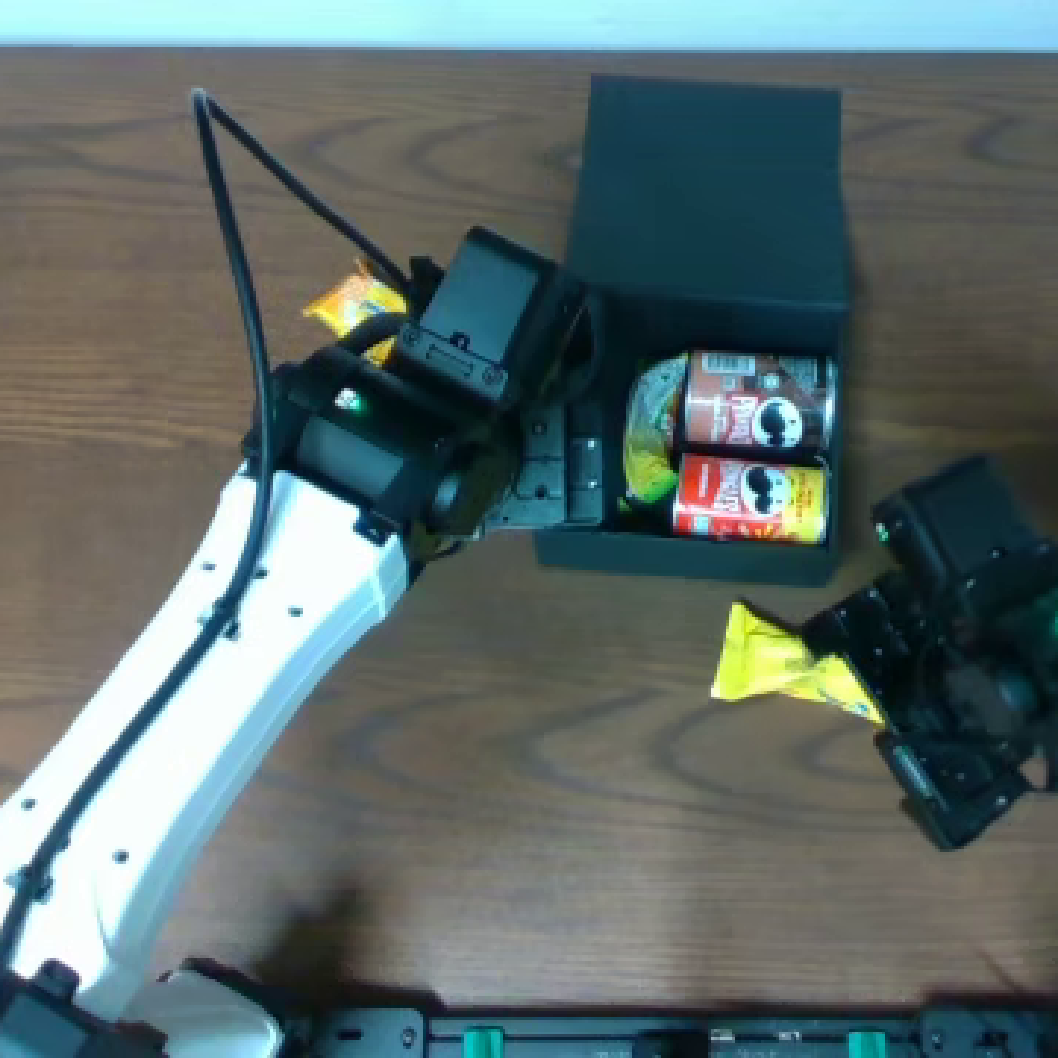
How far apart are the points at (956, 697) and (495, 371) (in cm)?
26.9
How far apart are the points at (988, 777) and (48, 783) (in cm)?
46.0
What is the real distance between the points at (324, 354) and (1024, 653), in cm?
29.4
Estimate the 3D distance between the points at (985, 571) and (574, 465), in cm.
21.3
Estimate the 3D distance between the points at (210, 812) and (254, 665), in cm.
5.2
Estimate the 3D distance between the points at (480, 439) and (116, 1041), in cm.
23.7
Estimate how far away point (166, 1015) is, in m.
0.551
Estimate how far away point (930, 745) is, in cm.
68.2
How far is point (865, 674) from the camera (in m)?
0.692
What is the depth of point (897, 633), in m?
0.704
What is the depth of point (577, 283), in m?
0.563
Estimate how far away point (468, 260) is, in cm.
53.7
